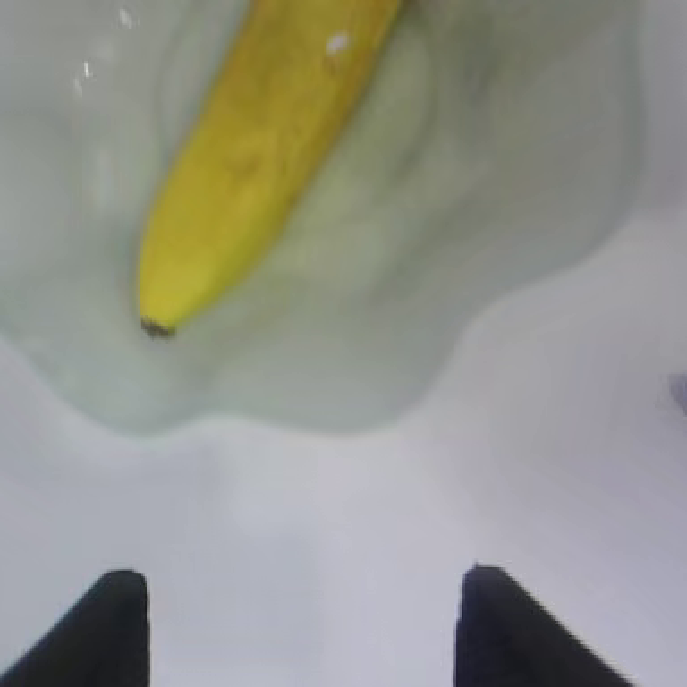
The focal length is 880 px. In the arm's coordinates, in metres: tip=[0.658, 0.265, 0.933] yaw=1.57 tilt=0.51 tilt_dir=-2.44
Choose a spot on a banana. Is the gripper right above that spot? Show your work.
Banana: pixel (288, 88)
Where the gripper would land: (463, 515)
Error right in the image ~ -0.042 m
Error up in the image ~ 0.117 m
Image right, in the arm's axes = (cos(yaw), sin(yaw)) = (cos(1.57), sin(1.57)) = (0.001, 1.000)
Image up, in the arm's axes = (-sin(yaw), cos(yaw)) = (-1.000, 0.001)
Move = error right * image right + error up * image up = -0.042 * (0.001, 1.000) + 0.117 * (-1.000, 0.001) = (-0.117, -0.042) m
Goal = tip + move = (0.658, 0.265) + (-0.117, -0.042) = (0.541, 0.223) m
Distance to move = sqrt((-0.117)**2 + (-0.042)**2) = 0.124 m
Lined up (within 0.02 m)? 0.124 >= 0.02, so no
